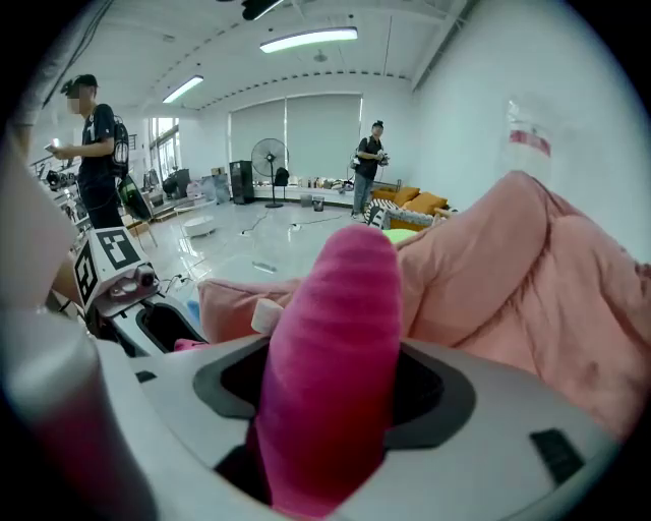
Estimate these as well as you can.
As far as I can tell, the spot at pixel (254,301) is 0.22 m from the camera.
Compared with the spot at pixel (363,164), the spot at pixel (346,174) is farther from the lens by 1.07 m.
From the lens, the spot at pixel (463,199) is about 0.99 m away.
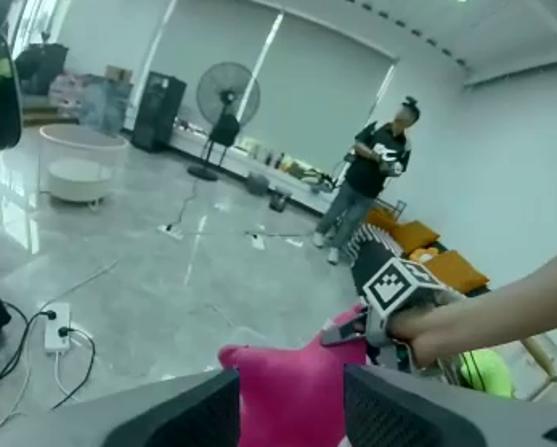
As far as I can tell, the spot at pixel (286,147) is 3.52 m from the camera.
From the lens, the spot at pixel (471,148) is about 2.29 m away.
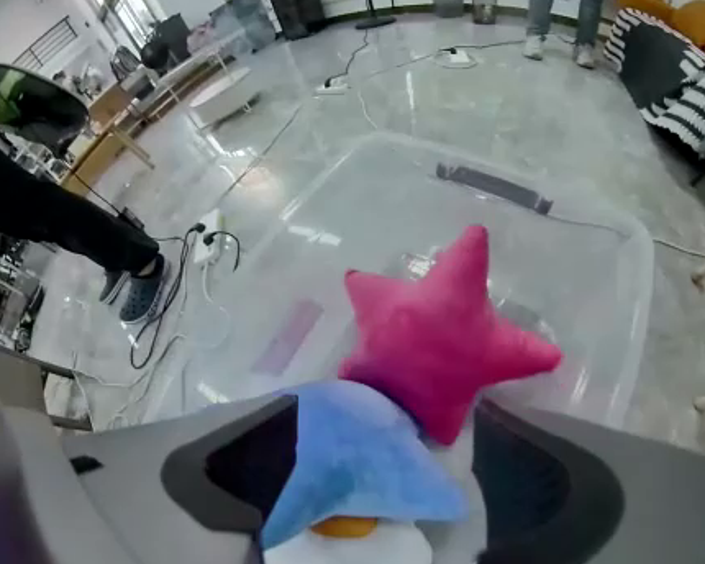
As far as I can tell, the spot at pixel (245,77) is 1.20 m from the camera.
From the lens, the spot at pixel (243,250) is about 0.76 m away.
